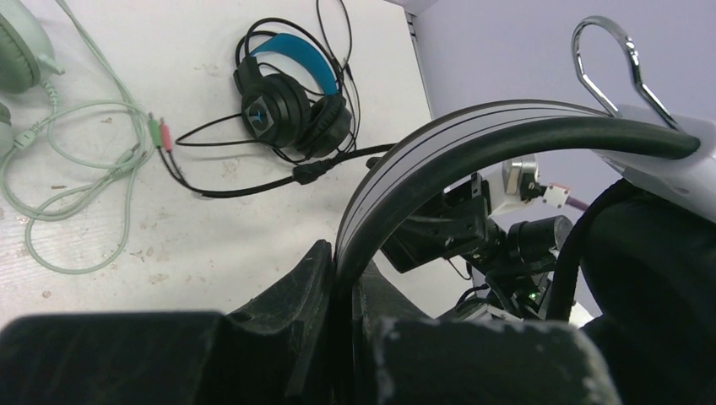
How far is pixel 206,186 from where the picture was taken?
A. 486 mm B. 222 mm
A

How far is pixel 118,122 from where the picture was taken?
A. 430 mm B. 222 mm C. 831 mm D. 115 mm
A

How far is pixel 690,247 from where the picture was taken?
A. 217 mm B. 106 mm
B

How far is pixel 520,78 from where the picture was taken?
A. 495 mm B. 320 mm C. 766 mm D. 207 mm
C

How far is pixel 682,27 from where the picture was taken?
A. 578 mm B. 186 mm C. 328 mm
A

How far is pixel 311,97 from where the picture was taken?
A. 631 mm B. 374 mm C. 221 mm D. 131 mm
A

